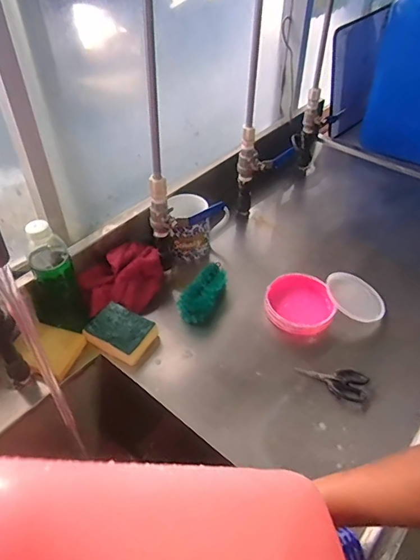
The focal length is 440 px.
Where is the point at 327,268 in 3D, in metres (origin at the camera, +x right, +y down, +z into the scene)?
(0.249, -0.024, 0.920)

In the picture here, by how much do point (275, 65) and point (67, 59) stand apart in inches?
36.17

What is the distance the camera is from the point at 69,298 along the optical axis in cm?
68.6

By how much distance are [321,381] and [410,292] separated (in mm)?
291

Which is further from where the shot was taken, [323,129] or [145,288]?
[323,129]

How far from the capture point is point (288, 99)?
111.1 centimetres

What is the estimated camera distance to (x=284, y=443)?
0.595 meters

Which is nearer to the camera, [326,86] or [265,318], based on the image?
[265,318]

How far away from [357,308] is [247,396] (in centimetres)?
25.4

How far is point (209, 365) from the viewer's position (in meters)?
0.699

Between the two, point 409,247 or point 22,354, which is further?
point 409,247

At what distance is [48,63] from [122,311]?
40.6cm

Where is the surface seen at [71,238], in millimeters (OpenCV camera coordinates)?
(-255, -77, 800)

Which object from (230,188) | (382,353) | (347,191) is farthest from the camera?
(347,191)

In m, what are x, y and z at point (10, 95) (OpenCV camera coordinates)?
(-0.278, -0.258, 0.606)

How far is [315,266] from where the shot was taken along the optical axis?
0.936 metres

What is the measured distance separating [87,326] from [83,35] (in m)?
1.753

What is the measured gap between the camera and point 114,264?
29.50 inches

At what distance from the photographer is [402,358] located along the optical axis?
2.287 feet

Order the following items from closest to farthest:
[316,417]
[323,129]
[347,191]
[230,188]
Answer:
1. [316,417]
2. [230,188]
3. [347,191]
4. [323,129]

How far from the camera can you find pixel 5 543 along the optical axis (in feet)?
0.637

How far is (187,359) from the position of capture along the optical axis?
708 millimetres

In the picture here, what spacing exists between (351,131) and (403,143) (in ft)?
0.543
